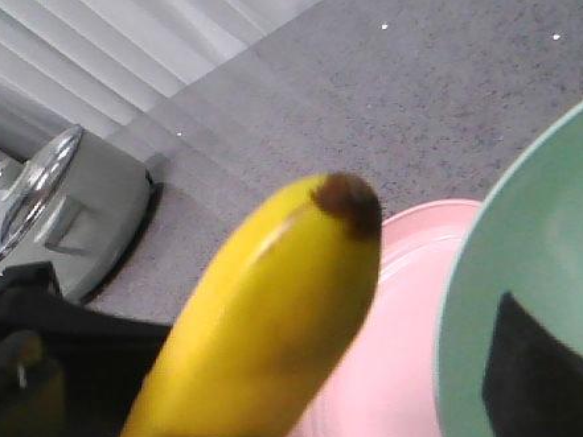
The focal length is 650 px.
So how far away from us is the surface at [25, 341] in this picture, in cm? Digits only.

10.5

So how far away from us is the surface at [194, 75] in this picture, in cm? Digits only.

113.4

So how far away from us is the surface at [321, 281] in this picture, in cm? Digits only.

11.5

